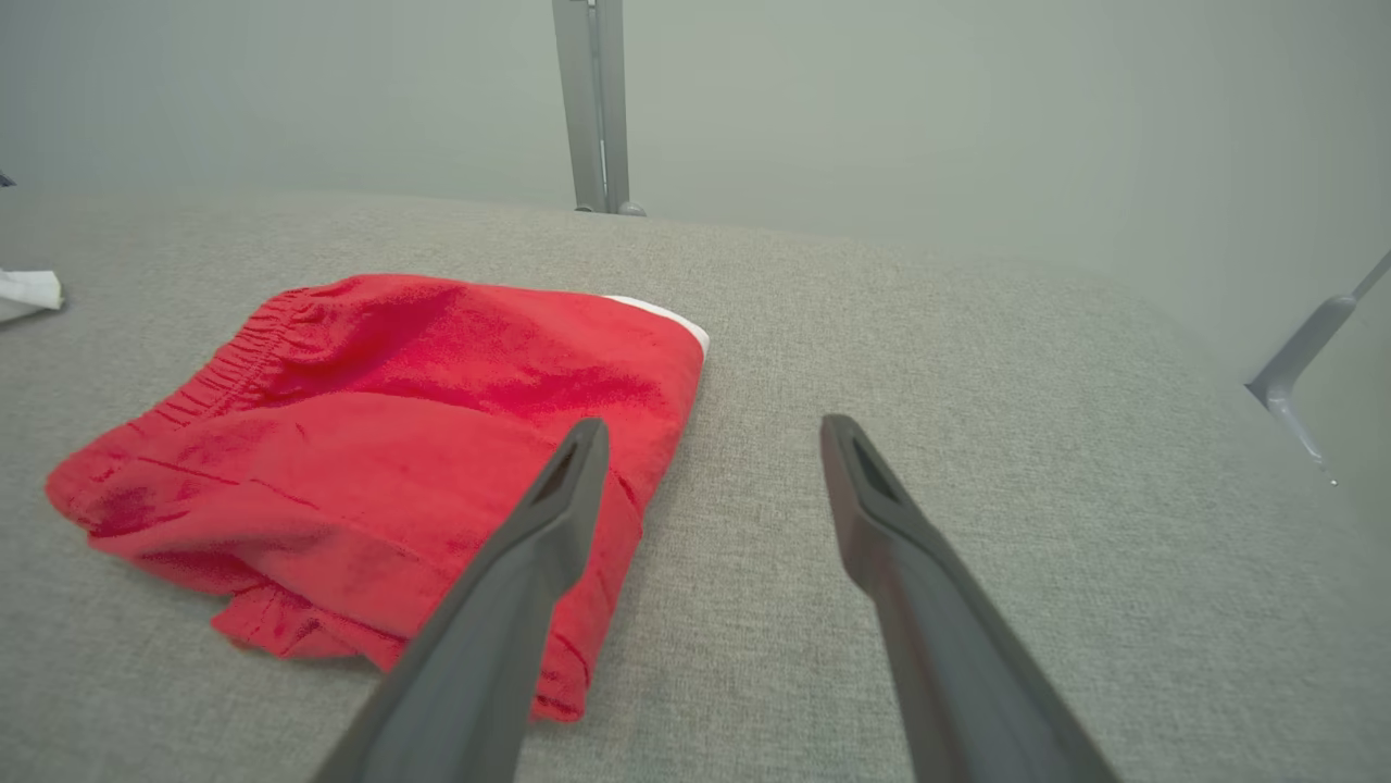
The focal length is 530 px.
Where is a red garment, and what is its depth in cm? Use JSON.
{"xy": [311, 485], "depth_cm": 14.2}
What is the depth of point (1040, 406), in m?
0.261
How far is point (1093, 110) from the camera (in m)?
0.554
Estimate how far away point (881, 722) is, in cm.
15.5
